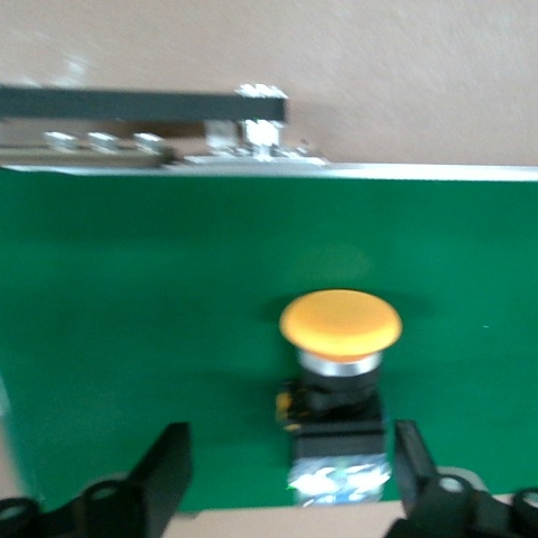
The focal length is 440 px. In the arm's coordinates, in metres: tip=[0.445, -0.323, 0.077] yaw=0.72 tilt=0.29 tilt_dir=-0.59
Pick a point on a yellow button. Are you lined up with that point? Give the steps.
Yellow button: pixel (340, 335)
Going straight down, the gripper lands at: (293, 438)
Offset right in the image ≈ 0.017 m
Offset up in the image ≈ 0.044 m
Image right, in the arm's axes = (cos(yaw), sin(yaw)) = (cos(0.72), sin(0.72)) = (0.752, 0.659)
Image up, in the arm's axes = (-sin(yaw), cos(yaw)) = (-0.659, 0.752)
Move = offset right × image right + offset up × image up = 0.017 × (0.752, 0.659) + 0.044 × (-0.659, 0.752) = (-0.016, 0.044) m
New position = tip + move = (0.445, -0.323) + (-0.016, 0.044) = (0.429, -0.279) m
Length of the move = √((-0.016)² + 0.044²) = 0.047 m
Lined up (within 0.02 m)? 0.047 ≥ 0.02, so no
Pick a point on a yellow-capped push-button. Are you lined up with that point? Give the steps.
Yellow-capped push-button: pixel (337, 386)
Going straight down, the gripper lands at: (293, 438)
Offset right in the image ≈ 0.017 m
Offset up in the image ≈ 0.022 m
Image right, in the arm's axes = (cos(yaw), sin(yaw)) = (cos(0.72), sin(0.72)) = (0.752, 0.659)
Image up, in the arm's axes = (-sin(yaw), cos(yaw)) = (-0.659, 0.752)
Move = offset right × image right + offset up × image up = 0.017 × (0.752, 0.659) + 0.022 × (-0.659, 0.752) = (-0.002, 0.028) m
New position = tip + move = (0.445, -0.323) + (-0.002, 0.028) = (0.443, -0.295) m
Length of the move = √((-0.002)² + 0.028²) = 0.028 m
Lined up (within 0.02 m)? 0.028 ≥ 0.02, so no
